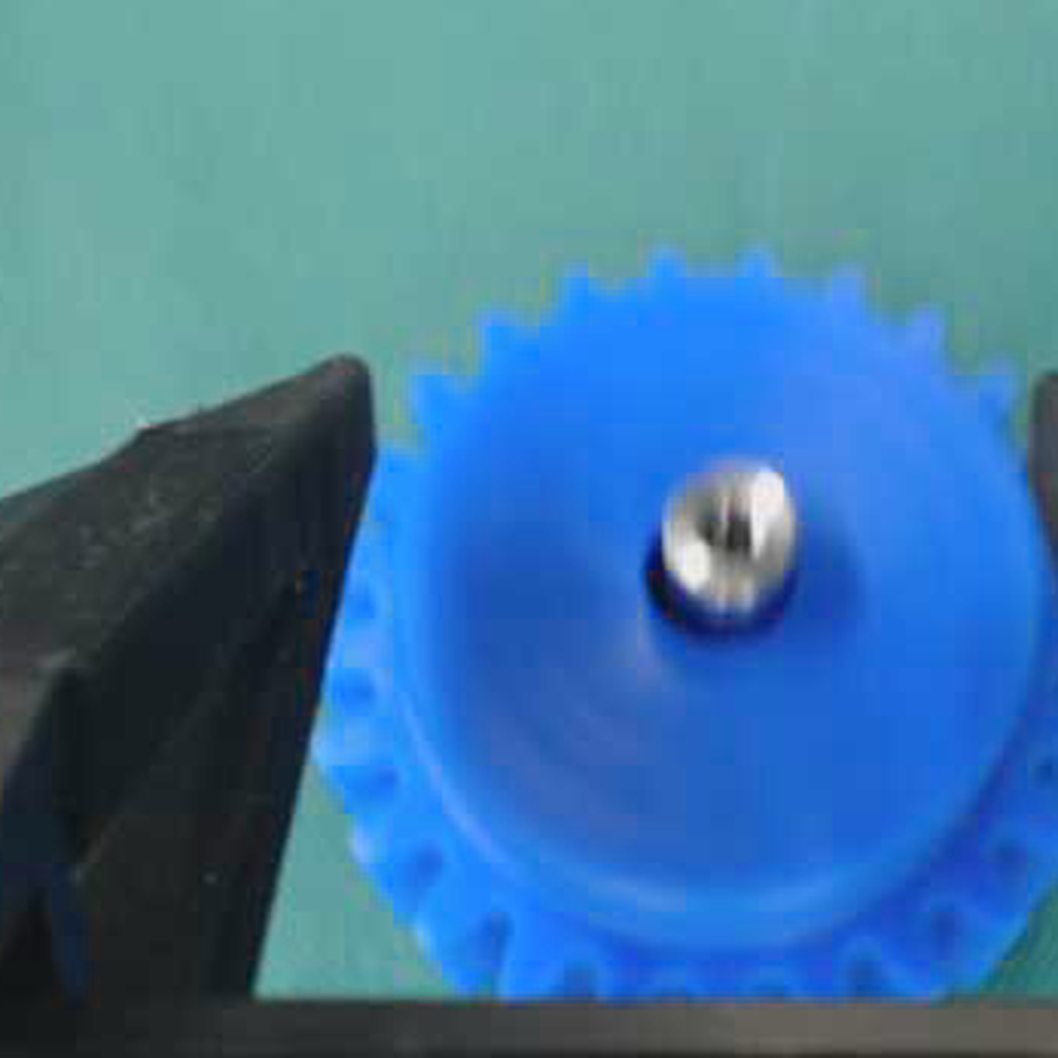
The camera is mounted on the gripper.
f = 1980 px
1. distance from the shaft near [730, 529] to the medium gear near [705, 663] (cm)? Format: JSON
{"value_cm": 1.2}
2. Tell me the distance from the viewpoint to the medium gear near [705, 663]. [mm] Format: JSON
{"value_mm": 175}
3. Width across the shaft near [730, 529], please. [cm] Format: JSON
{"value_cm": 1.2}
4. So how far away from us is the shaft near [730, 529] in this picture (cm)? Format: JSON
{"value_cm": 17.5}
